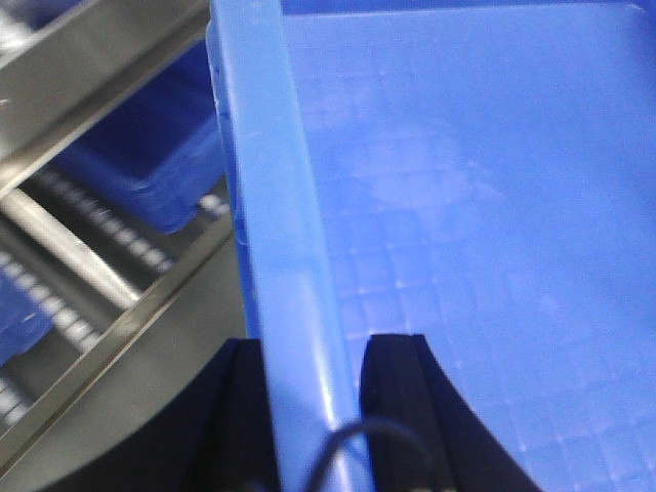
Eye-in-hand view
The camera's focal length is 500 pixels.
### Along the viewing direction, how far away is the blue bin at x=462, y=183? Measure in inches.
It's 11.4 in away.

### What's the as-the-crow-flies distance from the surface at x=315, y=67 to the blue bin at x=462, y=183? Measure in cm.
roughly 11.2 cm

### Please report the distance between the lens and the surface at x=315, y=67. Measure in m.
Approximately 0.307 m.

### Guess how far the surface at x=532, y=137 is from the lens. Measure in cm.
The surface at x=532, y=137 sits about 30.8 cm away.

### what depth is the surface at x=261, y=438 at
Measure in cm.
Looks like 8.3 cm.

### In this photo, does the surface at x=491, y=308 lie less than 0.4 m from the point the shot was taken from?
yes

